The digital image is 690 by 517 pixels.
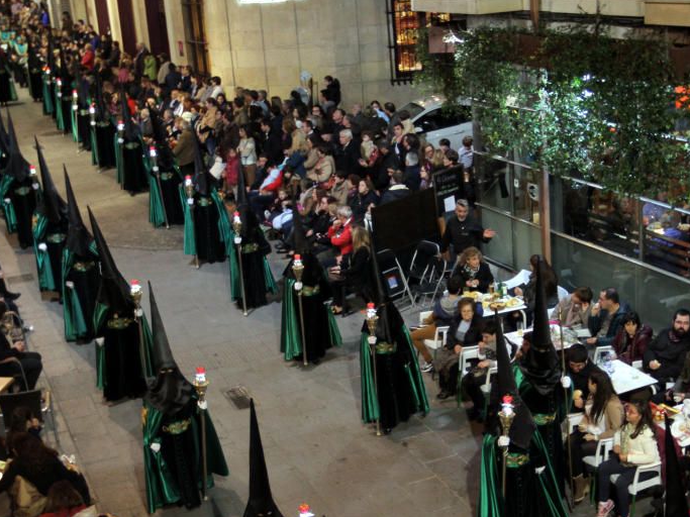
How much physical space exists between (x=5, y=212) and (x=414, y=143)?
8.18 meters

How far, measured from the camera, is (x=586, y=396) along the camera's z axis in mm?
10877

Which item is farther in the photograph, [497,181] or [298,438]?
[497,181]

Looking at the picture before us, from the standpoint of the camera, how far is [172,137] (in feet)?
79.8

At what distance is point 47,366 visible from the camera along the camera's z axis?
1514 cm

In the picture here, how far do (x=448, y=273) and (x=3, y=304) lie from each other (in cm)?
582

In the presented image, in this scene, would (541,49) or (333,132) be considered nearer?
(541,49)

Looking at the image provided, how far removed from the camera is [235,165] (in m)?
20.6

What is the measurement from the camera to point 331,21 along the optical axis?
26721 millimetres

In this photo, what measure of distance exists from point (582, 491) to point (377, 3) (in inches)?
718

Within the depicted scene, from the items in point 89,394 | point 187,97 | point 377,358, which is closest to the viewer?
point 377,358

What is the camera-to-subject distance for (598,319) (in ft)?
41.9

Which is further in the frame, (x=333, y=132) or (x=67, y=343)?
(x=333, y=132)

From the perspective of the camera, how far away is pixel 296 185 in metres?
19.3

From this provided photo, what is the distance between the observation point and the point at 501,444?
9.35 meters

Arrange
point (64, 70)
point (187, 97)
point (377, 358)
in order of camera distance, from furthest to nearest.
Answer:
point (64, 70)
point (187, 97)
point (377, 358)

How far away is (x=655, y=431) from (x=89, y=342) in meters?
8.66

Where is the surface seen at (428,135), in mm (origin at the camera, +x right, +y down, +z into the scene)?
(1574, -2302, 21352)

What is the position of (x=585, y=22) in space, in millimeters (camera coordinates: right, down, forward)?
(2816, -2763, 13279)

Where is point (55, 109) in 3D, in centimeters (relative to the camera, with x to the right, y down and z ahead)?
(-836, -429, 3337)

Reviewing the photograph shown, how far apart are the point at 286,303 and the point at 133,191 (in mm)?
10576

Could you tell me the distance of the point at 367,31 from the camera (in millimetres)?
26834

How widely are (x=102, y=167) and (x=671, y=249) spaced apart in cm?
1622
